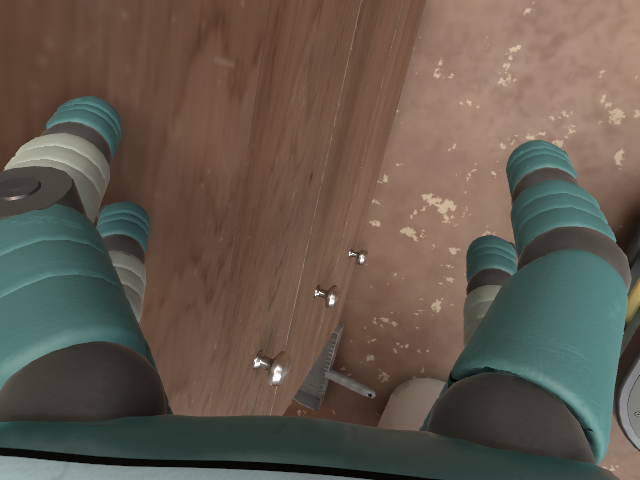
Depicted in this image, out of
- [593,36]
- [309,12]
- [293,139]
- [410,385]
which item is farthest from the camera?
[410,385]

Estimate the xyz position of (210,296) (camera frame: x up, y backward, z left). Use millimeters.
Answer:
(-35, -231, 68)

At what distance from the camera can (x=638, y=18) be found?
61.4 centimetres

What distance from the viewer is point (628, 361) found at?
536 mm

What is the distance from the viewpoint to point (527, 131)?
0.705 meters

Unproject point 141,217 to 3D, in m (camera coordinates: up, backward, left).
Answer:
(0.008, -0.131, 0.062)

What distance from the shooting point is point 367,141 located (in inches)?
21.50

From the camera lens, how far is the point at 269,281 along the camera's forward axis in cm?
33.3

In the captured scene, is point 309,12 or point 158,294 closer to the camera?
point 158,294

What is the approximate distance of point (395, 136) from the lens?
2.572ft

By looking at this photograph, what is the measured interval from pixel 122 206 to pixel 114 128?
3.2cm

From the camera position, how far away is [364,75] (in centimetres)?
41.9

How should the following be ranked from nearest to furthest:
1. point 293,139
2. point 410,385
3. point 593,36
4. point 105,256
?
point 105,256 → point 293,139 → point 593,36 → point 410,385

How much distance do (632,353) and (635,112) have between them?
41.0cm

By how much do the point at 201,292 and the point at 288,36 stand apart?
0.536 feet

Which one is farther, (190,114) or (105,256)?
(190,114)

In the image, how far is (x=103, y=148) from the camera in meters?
0.095

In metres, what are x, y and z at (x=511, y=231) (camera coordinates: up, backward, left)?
(0.017, -0.759, -0.388)

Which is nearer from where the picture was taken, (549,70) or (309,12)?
(309,12)

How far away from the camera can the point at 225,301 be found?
0.261m

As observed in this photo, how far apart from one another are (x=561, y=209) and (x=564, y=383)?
0.157 feet

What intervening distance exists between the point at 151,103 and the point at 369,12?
304 millimetres

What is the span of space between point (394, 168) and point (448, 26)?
279 mm
